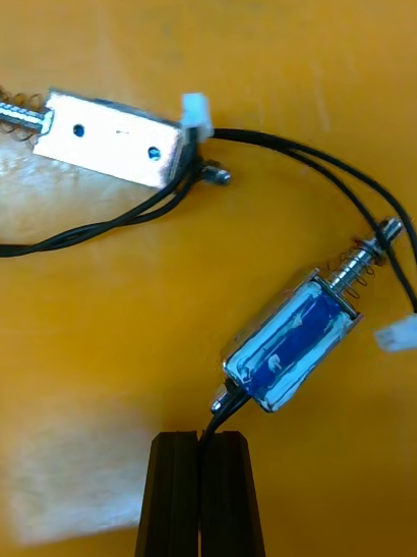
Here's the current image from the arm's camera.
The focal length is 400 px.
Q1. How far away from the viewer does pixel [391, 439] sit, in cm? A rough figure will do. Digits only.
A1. 12

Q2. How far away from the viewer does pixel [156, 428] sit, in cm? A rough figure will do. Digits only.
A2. 11

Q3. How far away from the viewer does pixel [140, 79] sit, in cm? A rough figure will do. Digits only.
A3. 9

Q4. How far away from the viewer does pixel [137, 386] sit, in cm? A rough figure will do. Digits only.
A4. 11

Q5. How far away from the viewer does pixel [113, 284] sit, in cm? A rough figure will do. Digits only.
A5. 10

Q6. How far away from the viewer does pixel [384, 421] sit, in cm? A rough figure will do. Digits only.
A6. 11

